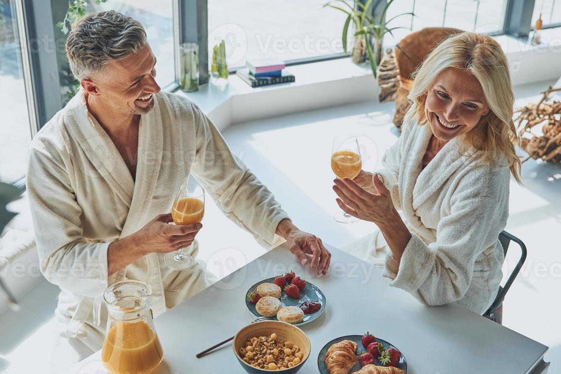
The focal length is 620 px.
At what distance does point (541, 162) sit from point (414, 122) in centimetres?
251

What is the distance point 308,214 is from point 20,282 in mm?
1621

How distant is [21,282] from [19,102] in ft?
2.63

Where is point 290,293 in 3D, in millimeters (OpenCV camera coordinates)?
(25, 277, 1620)

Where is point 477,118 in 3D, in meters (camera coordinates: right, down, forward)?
(0.57, -0.20, 1.82)

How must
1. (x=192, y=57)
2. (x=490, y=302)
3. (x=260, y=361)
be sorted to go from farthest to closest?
1. (x=192, y=57)
2. (x=490, y=302)
3. (x=260, y=361)

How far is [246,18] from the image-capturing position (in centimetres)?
484

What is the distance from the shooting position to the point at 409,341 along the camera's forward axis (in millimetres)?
1511

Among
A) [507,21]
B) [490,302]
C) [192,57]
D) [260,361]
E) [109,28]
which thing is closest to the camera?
[260,361]

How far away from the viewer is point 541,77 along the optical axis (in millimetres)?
5723

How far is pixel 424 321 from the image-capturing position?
62.0 inches

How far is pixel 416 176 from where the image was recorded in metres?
2.08

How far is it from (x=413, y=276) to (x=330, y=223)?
186 cm

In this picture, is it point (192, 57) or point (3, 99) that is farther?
point (192, 57)

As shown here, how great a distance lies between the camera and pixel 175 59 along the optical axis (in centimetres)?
436

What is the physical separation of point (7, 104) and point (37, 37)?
2.47 metres

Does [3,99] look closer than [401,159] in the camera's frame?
Yes

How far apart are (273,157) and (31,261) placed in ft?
5.92

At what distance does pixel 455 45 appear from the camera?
1.82m

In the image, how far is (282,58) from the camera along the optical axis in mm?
5147

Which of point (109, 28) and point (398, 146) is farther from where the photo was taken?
point (398, 146)

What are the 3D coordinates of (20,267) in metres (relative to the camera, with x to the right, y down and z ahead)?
(-0.98, 0.30, 2.31)

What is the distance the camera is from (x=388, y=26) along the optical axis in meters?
5.46
